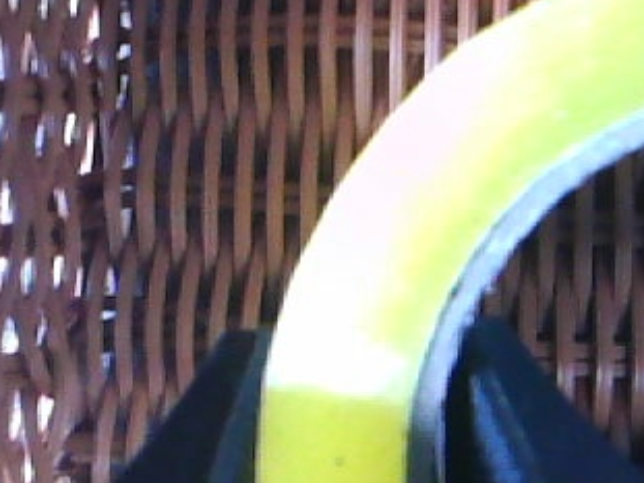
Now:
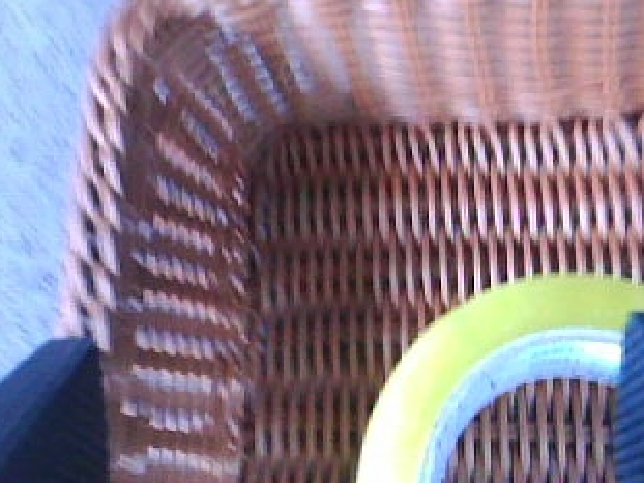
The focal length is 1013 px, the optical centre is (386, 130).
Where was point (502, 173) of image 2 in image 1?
out of view
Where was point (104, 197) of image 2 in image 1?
out of view
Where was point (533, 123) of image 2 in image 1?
out of view
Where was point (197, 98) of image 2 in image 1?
out of view
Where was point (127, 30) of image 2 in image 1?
out of view
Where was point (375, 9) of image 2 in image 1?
out of view
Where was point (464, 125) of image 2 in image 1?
out of view
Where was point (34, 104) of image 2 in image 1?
out of view
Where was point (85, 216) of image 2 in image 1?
out of view
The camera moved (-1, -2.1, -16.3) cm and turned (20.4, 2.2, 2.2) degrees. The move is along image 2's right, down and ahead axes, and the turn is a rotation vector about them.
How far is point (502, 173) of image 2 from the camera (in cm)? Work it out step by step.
Same point in image 1: out of view, so can't triangulate
Depth ≈ 33.5 cm
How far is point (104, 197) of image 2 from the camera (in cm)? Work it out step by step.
Same point in image 1: out of view, so can't triangulate
Depth ≈ 28.8 cm
